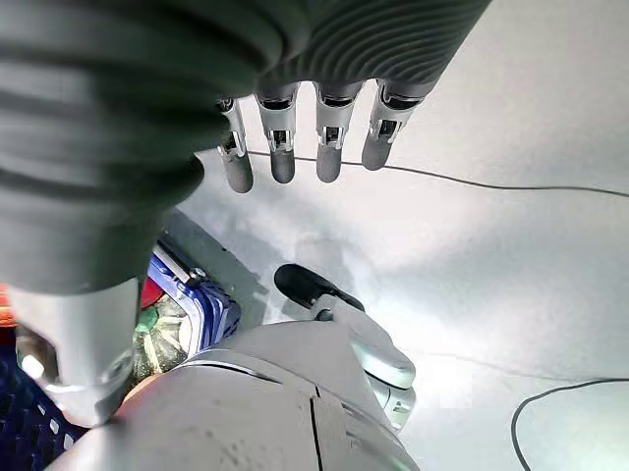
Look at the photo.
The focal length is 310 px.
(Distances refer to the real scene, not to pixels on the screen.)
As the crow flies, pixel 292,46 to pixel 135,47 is three centimetres.
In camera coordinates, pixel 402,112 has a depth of fourteen centimetres.
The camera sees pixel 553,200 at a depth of fifty-six centimetres.
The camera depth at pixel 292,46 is seven centimetres.
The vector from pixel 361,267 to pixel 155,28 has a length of sixty centimetres.
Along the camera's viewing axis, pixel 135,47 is four centimetres out.
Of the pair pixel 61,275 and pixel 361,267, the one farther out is pixel 361,267.
